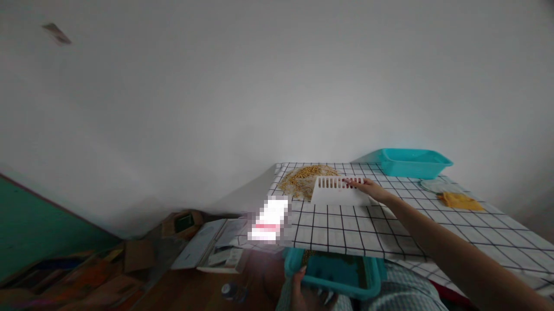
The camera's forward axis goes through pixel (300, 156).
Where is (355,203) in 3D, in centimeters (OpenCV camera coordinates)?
(16.6, 18.7, 41.1)

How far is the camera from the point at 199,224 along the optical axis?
1.051m

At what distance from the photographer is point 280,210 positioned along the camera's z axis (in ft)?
1.309

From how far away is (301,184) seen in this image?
49.5 centimetres

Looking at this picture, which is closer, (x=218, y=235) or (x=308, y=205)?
(x=308, y=205)

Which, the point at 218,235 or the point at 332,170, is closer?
the point at 332,170

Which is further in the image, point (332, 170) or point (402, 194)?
point (332, 170)

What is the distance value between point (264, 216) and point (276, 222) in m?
0.042

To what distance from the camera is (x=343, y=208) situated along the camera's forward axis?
0.404 meters

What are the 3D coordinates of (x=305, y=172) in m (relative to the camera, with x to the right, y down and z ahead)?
(0.024, 0.087, 0.570)

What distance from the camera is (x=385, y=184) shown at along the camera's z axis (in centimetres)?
49.8

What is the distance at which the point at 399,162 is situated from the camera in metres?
0.503

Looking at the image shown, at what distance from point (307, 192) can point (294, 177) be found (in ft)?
0.322

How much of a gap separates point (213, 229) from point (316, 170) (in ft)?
3.325

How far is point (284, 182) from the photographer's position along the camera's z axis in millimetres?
524

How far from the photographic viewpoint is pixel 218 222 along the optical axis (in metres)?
1.037

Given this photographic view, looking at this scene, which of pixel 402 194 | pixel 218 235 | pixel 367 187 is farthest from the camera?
pixel 218 235

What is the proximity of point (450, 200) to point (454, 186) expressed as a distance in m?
0.102

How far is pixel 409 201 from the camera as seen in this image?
42.2 cm

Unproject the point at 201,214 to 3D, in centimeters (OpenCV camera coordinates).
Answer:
(-82.1, 64.4, 114.6)

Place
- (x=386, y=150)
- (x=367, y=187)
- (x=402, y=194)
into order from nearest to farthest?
(x=367, y=187), (x=402, y=194), (x=386, y=150)

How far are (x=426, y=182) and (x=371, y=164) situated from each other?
8.10 inches

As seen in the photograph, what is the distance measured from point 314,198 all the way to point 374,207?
0.176 metres
